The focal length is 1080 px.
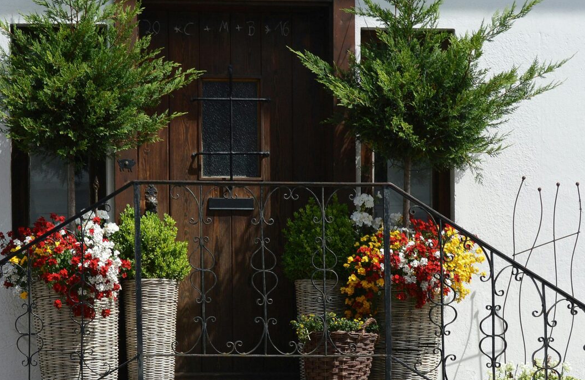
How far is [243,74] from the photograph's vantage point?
5798 millimetres

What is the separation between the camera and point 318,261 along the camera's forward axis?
5209 mm

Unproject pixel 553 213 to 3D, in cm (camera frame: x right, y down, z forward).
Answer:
(137, 13, 574)

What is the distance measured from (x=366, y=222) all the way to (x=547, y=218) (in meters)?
1.07

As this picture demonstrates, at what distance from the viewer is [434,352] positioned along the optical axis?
16.7ft

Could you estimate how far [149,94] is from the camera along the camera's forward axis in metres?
5.24

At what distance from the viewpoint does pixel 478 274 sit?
5.51 m

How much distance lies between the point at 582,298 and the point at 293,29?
2086 millimetres

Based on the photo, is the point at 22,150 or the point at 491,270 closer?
the point at 491,270

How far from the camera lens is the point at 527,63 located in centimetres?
578

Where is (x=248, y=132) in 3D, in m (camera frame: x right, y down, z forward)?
(-0.23, -0.30, 5.78)

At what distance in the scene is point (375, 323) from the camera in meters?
4.97

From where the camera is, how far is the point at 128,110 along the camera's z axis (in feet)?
16.8

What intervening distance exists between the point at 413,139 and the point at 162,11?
1537 mm

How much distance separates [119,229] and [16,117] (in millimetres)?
730

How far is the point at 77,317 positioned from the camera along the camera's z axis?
15.7 feet

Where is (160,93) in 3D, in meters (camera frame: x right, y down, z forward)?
(-0.64, -0.47, 5.32)

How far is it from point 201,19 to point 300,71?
1.94ft

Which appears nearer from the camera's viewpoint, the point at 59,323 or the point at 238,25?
the point at 59,323

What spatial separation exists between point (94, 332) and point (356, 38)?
207cm
